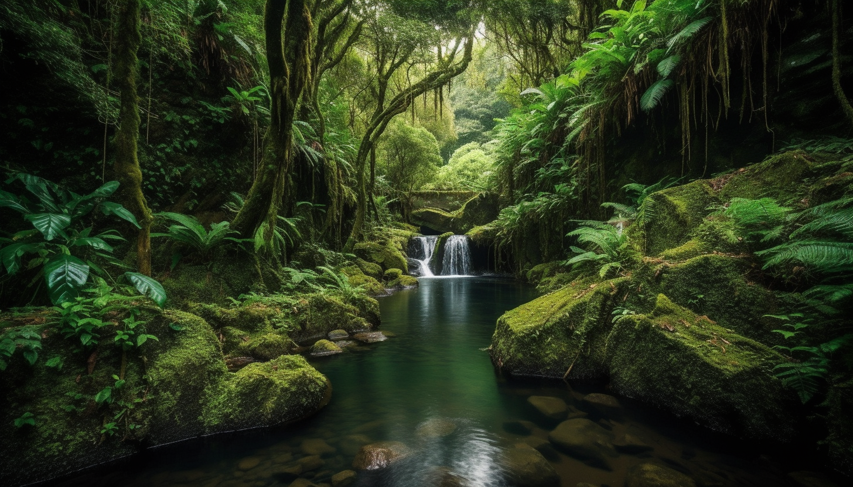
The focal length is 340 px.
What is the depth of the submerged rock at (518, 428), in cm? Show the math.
Opposite edges: (502, 425), (534, 428)
Actual size ≈ 26.9 cm
Size in the image = √((534 - 502)² + (428 - 425)²) = 32 px
Distance = focal length · actual size / size in the image = 340 · 26.9 / 32 = 285.8 cm
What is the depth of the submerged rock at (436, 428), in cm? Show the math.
Opposite edges: (417, 427), (456, 427)
Actual size ≈ 33.5 cm
Size in the image = 456 - 417 = 39 px
Distance = focal length · actual size / size in the image = 340 · 33.5 / 39 = 292.1 cm
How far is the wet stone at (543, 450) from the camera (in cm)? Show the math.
Opposite edges: (528, 436), (559, 460)
Actual size ≈ 29.7 cm
Size in the image = √((559 - 528)² + (460 - 436)²) = 39 px
Distance = focal length · actual size / size in the image = 340 · 29.7 / 39 = 258.9 cm
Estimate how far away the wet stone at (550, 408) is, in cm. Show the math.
Opposite edges: (527, 401), (568, 409)
Actual size ≈ 38.4 cm
Size in the image = √((568 - 527)² + (409 - 401)²) = 42 px
Distance = focal length · actual size / size in the image = 340 · 38.4 / 42 = 310.9 cm
